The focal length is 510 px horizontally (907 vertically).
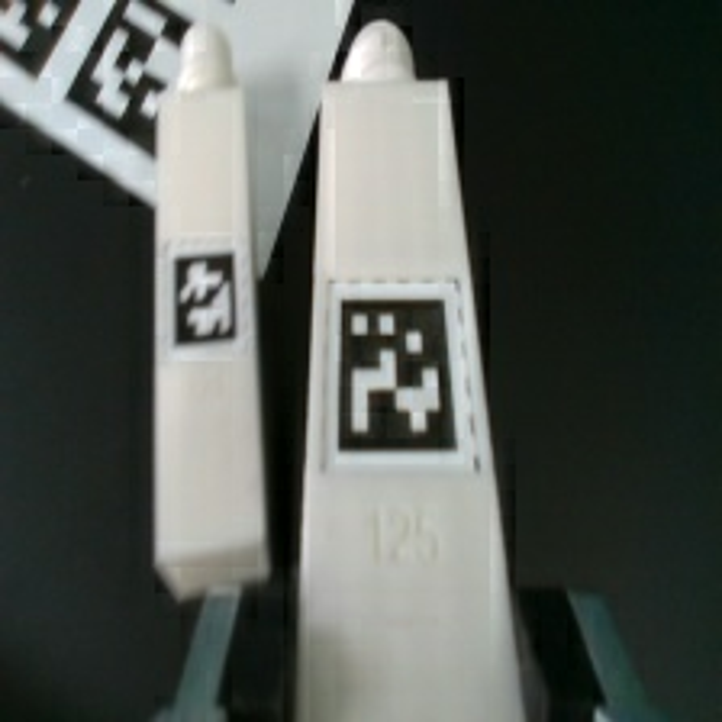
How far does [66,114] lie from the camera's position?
218 millimetres

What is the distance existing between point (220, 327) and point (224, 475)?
0.029 m

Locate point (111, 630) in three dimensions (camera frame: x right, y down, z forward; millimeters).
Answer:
(-83, 50, 166)

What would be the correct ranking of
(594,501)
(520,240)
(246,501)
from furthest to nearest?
(520,240) → (594,501) → (246,501)

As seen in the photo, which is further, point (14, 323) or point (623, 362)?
point (623, 362)

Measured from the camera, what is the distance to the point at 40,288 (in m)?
0.195

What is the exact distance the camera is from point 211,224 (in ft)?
0.573

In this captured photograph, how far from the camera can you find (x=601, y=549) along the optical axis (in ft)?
0.626

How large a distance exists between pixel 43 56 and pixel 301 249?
126 mm

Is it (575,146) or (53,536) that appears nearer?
(53,536)

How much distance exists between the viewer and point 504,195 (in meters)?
0.232

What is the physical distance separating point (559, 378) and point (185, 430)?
14.4 cm

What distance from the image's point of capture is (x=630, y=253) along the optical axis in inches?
9.06

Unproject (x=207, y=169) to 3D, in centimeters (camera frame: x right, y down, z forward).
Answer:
(-5.6, -3.7, 18.1)

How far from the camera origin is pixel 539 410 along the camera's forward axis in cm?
20.4

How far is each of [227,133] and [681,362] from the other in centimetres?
19.3

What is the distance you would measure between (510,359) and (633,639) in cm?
7.2

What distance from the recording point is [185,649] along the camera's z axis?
0.167 metres

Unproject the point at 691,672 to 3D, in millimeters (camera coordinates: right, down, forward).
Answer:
(116, 64, 182)

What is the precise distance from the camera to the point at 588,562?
0.189 m

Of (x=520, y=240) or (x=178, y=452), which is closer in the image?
(x=178, y=452)

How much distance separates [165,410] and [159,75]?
114 mm

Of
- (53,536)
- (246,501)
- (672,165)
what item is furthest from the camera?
(672,165)
